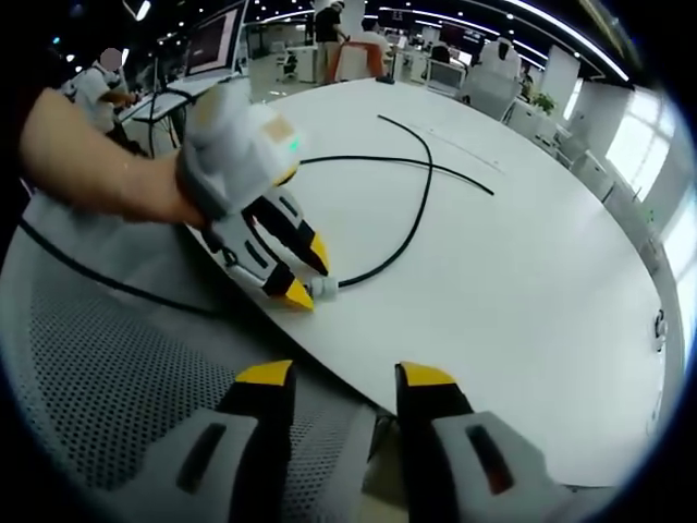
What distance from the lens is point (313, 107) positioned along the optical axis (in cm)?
56.6

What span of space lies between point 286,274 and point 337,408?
0.128 metres

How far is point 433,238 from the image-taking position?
0.302 metres

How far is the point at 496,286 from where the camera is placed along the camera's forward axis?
0.265 metres

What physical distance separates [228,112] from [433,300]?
258mm

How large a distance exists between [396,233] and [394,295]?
0.302ft

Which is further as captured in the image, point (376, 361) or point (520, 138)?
point (520, 138)

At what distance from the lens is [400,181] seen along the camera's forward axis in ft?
1.209

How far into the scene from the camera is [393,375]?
202 mm

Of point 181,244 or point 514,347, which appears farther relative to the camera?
point 181,244

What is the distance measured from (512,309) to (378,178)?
0.292m

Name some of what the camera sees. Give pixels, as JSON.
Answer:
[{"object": "perforated sheet", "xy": [119, 361]}]

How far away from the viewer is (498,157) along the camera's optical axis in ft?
1.628

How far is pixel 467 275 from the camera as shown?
0.892ft

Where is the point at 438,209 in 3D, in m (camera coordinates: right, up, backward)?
(0.140, 0.085, -0.336)

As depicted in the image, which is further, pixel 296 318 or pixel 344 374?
pixel 296 318

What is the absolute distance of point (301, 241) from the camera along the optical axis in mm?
217

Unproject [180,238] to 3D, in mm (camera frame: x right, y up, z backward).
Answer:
(-247, 37, -269)
